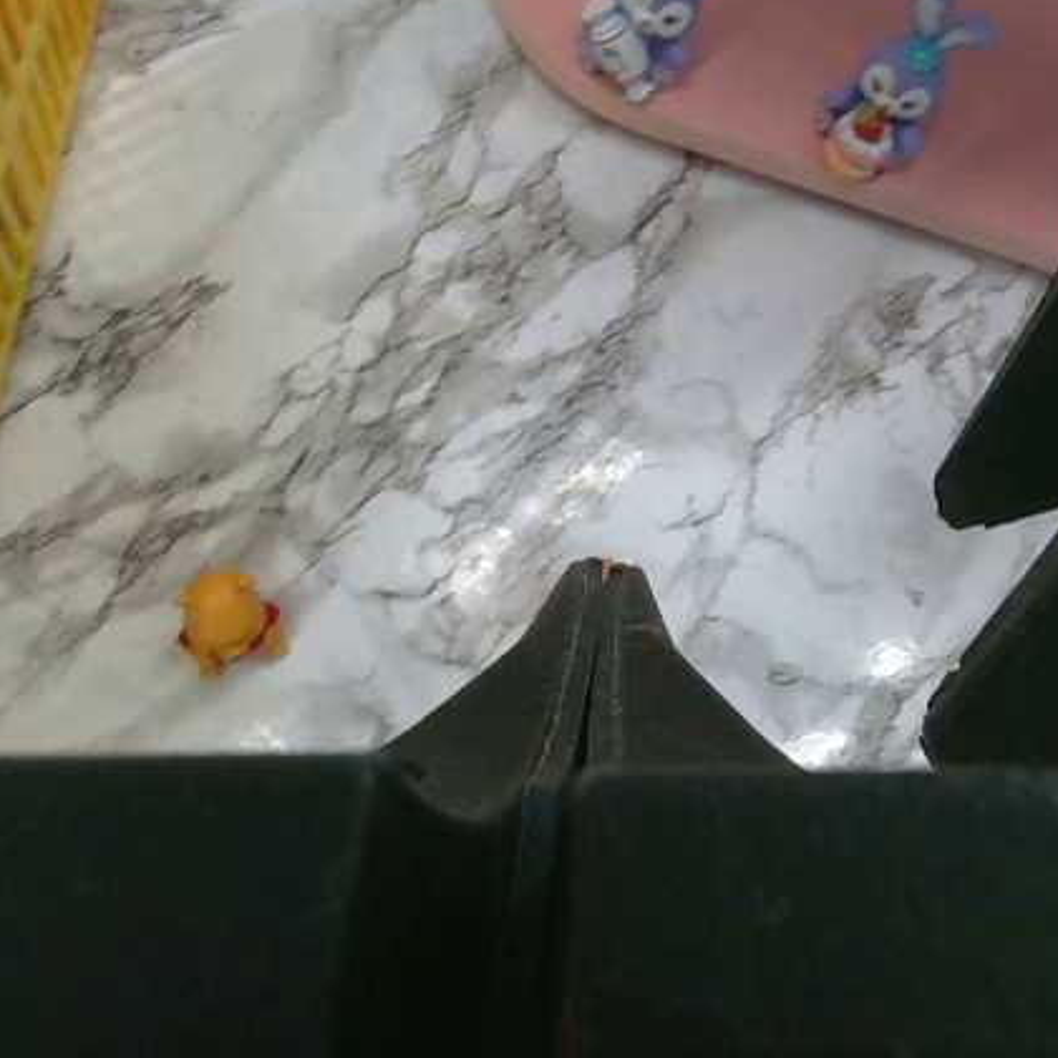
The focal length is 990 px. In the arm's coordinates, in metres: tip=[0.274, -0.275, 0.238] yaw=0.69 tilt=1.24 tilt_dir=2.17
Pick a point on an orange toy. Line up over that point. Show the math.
Orange toy: at (230, 623)
Spot straight below the gripper: (477, 727)
Error right in the picture ~ -0.081 m
Error up in the picture ~ 0.026 m
Picture right, in the arm's axes = (cos(yaw), sin(yaw)) = (cos(0.69), sin(0.69)) = (0.771, 0.637)
Picture up, in the arm's axes = (-sin(yaw), cos(yaw)) = (-0.637, 0.771)
Move = error right * picture right + error up * picture up = -0.081 * (0.771, 0.637) + 0.026 * (-0.637, 0.771) = (-0.079, -0.032) m
New position = tip + move = (0.274, -0.275) + (-0.079, -0.032) = (0.195, -0.307) m
Distance to move = sqrt((-0.079)**2 + (-0.032)**2) = 0.085 m
Lined up before the move (within 0.02 m)? 0.085 >= 0.02, so no
